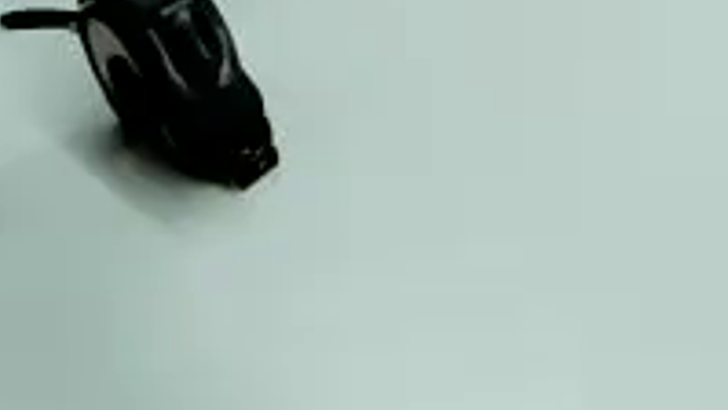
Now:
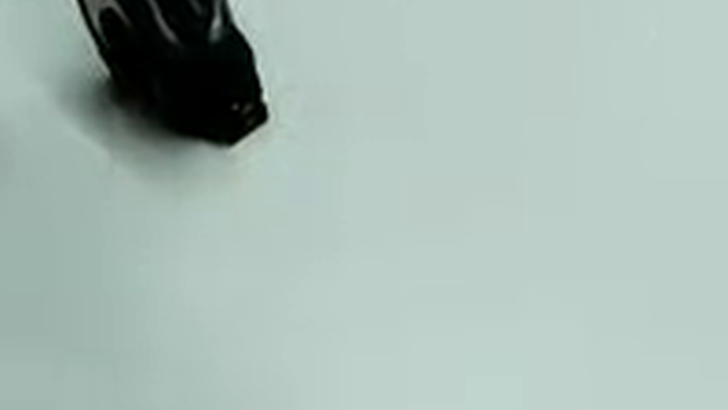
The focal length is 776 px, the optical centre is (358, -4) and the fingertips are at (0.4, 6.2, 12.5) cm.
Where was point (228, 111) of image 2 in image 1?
[239, 156]
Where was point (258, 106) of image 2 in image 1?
[268, 150]
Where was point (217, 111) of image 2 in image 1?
[228, 156]
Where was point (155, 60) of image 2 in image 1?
[164, 105]
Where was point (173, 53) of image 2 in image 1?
[183, 98]
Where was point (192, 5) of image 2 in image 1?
[200, 51]
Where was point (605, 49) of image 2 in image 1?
[606, 78]
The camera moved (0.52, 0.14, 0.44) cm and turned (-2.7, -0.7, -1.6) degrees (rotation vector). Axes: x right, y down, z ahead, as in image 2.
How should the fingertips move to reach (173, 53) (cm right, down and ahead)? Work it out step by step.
In image 1: (183, 98)
Lens distortion: too large to triangulate
Estimated depth: about 30.9 cm
Right of the camera = (x - centre x) * depth / focal length = (173 - 358) * 30.9 / 776 = -7.4 cm
Down from the camera = (y - centre y) * depth / focal length = (53 - (-4)) * 30.9 / 776 = 2.3 cm
Offset = (right, down, depth) - fingertips = (-7.4, 2.3, 30.9) - (0.4, 6.2, 12.5) = (-7.8, -3.9, 18.4) cm
Would closing now pinch that exact spot? no
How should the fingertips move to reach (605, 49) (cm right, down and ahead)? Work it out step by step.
In image 1: (606, 78)
Lens distortion: small
With the camera's turn undone = (606, 78) rotated by (2.7, 0.7, 1.6) degrees = (614, 48)
Shift in x = 614 - 605 = 9 px, too small to triangulate
Estimated depth: about 34.5 cm
Right of the camera: about 11.4 cm
Down from the camera: about 2.4 cm
Offset = (right, down, depth) - fingertips = (11.4, 2.4, 34.5) - (0.4, 6.2, 12.5) = (11.0, -3.8, 22.0) cm
Would closing now pinch that exact spot? no
